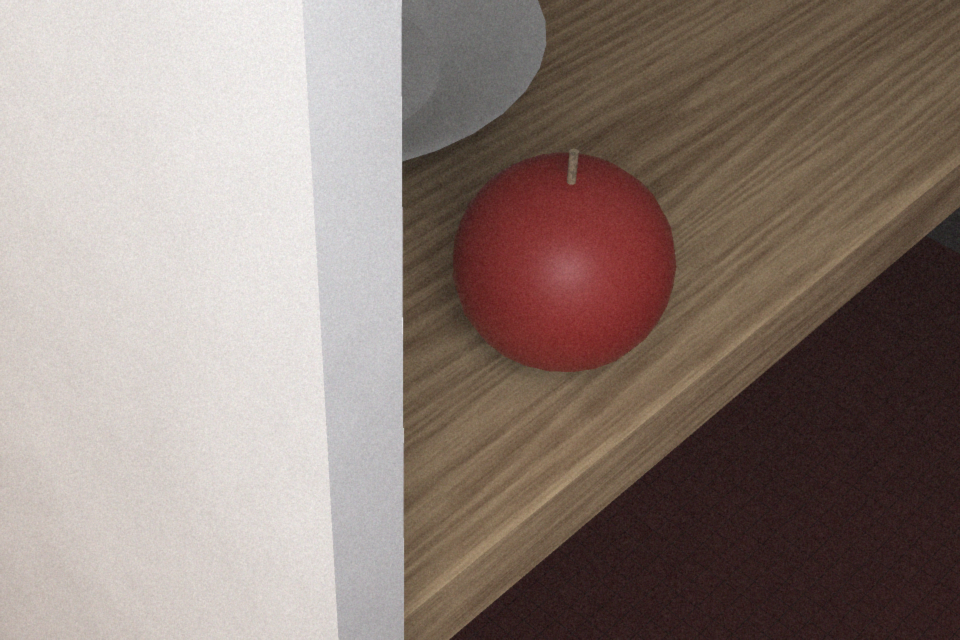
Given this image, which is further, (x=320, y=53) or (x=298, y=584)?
(x=298, y=584)

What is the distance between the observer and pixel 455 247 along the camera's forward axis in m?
0.419

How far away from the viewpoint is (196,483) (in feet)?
1.131

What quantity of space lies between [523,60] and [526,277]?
0.463ft

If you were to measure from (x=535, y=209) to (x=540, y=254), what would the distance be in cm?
1.3

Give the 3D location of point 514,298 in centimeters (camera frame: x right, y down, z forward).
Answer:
(0.9, -0.6, 39.9)

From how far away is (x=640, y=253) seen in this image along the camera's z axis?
0.400m

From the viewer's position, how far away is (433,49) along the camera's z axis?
1.787 ft

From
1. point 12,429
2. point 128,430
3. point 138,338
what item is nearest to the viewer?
point 138,338

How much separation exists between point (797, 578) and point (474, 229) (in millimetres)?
1070

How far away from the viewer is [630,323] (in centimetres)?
40.5

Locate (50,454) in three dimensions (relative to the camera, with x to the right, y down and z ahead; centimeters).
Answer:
(-11.7, 3.7, 41.2)

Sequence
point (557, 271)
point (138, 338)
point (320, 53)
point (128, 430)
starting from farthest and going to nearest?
point (557, 271) > point (128, 430) > point (138, 338) > point (320, 53)

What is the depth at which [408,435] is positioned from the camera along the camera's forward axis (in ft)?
1.360

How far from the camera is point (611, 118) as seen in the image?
0.524m

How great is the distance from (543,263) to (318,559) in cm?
11.4

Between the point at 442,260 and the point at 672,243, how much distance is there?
0.084 meters

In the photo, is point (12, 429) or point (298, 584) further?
point (12, 429)

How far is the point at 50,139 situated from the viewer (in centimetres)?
30.7

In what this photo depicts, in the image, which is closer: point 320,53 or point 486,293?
point 320,53

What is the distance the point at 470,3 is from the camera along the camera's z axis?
552mm

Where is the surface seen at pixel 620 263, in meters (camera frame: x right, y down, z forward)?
(0.037, -0.015, 0.397)

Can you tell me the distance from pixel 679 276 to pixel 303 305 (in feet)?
0.726
